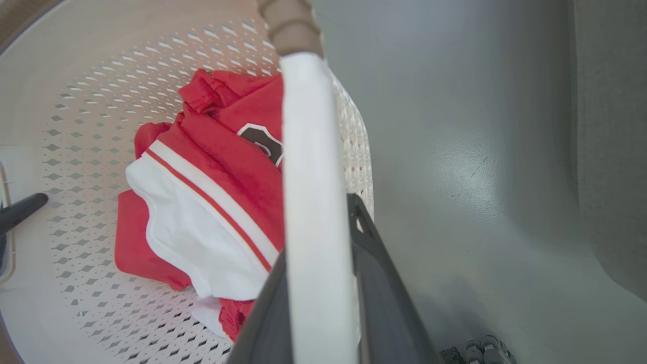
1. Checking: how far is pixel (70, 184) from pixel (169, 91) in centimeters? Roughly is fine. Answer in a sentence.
The segment joining pixel (70, 184) and pixel (169, 91) has a length of 11 centimeters.
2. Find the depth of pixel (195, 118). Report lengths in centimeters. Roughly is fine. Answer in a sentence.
The depth of pixel (195, 118) is 16 centimeters.
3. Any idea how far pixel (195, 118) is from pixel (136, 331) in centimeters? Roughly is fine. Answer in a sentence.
Taking depth into account, pixel (195, 118) and pixel (136, 331) are 18 centimeters apart.
